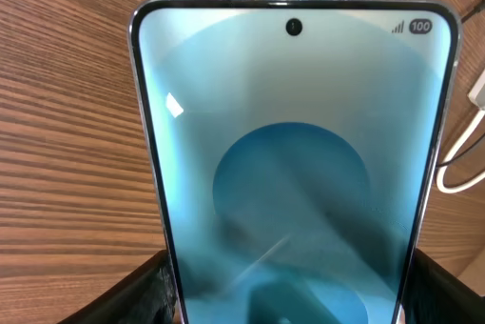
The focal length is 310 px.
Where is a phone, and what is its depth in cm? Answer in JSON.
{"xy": [294, 85], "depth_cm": 7.1}
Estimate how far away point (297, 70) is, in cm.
7.0
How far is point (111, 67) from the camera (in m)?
0.168
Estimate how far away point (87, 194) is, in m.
0.200
